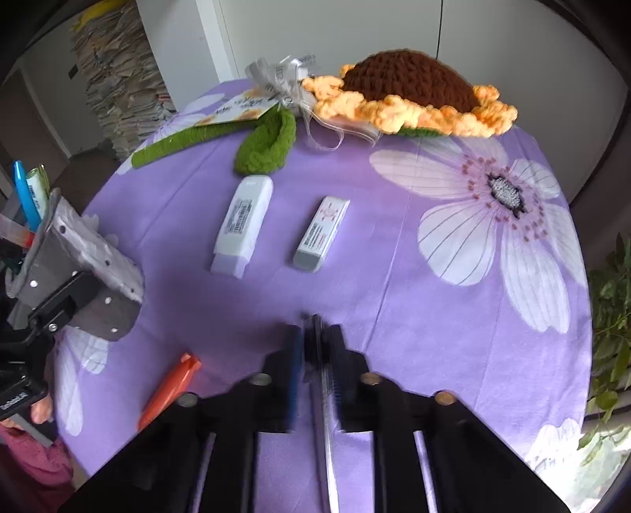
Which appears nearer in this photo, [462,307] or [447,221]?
[462,307]

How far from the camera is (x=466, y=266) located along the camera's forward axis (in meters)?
0.14

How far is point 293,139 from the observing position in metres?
0.17

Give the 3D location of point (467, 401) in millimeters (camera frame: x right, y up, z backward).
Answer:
(86, -74, -101)

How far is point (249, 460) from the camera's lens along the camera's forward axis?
45 millimetres

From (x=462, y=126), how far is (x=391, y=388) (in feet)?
0.54

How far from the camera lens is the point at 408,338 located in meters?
0.12

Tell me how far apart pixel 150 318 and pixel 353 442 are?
0.15m

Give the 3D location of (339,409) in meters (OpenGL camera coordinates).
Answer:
(0.008, -0.046, -0.070)

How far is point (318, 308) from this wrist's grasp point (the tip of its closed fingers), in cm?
1.6

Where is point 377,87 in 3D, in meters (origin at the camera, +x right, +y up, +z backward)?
(0.051, 0.145, -0.150)

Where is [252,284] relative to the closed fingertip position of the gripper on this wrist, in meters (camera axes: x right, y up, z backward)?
(-0.039, 0.027, -0.017)

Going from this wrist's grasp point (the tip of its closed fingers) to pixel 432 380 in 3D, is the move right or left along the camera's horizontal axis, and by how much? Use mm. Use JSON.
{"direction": "right", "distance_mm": 63}

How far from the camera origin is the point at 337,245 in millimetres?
155

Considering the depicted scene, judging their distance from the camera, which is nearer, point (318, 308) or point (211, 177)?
point (318, 308)

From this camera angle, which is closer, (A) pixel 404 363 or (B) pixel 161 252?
(A) pixel 404 363

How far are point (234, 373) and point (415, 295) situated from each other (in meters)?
0.11

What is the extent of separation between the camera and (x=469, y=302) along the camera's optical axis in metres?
0.13

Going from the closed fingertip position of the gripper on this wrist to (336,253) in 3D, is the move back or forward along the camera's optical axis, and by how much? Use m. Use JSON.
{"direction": "forward", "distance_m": 0.023}

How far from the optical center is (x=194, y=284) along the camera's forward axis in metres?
0.15

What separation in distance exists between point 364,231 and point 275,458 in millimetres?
148

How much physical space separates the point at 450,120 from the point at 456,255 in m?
0.09

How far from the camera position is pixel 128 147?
98.1 cm

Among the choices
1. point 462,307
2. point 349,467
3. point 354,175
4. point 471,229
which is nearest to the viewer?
point 349,467

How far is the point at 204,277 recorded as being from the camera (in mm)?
152

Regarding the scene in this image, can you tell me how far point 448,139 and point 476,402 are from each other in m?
0.24

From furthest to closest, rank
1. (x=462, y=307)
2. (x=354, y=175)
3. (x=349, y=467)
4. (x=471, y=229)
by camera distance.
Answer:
(x=354, y=175) → (x=471, y=229) → (x=462, y=307) → (x=349, y=467)
